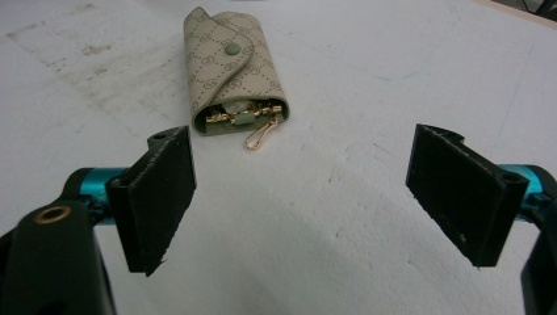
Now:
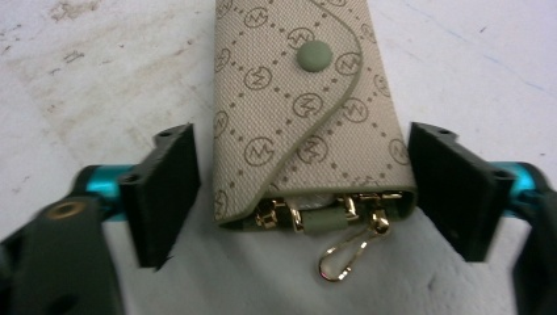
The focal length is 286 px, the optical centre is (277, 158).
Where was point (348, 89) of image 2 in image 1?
[248, 59]
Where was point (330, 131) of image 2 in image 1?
[242, 77]
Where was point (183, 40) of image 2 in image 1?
[165, 59]
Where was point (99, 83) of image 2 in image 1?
[118, 81]
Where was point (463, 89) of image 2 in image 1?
[318, 71]
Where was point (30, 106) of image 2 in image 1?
[79, 95]
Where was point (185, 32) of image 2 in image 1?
[166, 56]
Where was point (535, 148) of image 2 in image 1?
[354, 92]
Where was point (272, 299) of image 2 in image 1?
[224, 159]
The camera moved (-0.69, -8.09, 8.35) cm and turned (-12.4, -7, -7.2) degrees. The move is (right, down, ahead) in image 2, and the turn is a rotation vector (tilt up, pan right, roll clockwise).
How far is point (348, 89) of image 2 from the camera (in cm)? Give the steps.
Same point in image 1: (248, 59)
Lens distortion: small
Without the rotation = (248, 59) rotated by (12.4, 7, 7.2) degrees = (300, -18)
Parallax in y = -18 - 89 = -107 px
Pixels from centre = -18 - 158 = -176 px
Depth = (focal length · move down - pixels from centre · move ahead) / parallax = (286 · (-8.09) - (-176) · 8.35) / (-107) = (-2313.74 - (-1469.6)) / (-107) = -844.14 / (-107) = 7.9 cm
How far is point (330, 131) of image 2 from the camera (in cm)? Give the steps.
Same point in image 1: (242, 77)
Lens distortion: small
Without the rotation = (242, 77) rotated by (12.4, 7, 7.2) degrees = (291, 3)
Parallax in y = 3 - 131 = -128 px
Pixels from centre = 3 - 158 = -155 px
Depth = (focal length · move down - pixels from centre · move ahead) / parallax = (286 · (-8.09) - (-155) · 8.35) / (-128) = (-2313.74 - (-1294.25)) / (-128) = -1019.49 / (-128) = 8.0 cm
